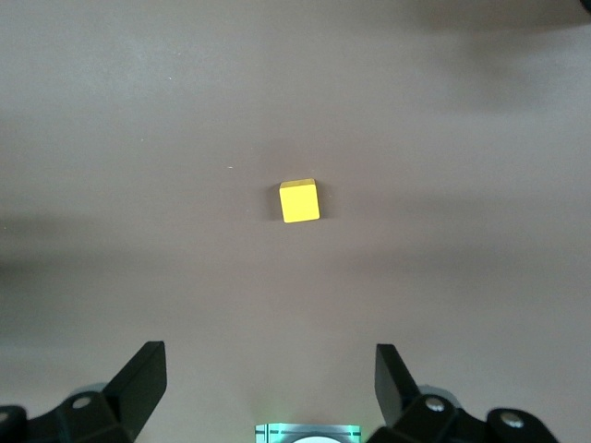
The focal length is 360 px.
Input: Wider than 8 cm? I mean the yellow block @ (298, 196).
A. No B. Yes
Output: A
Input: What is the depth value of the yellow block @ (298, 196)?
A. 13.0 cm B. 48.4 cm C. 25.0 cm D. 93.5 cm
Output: B
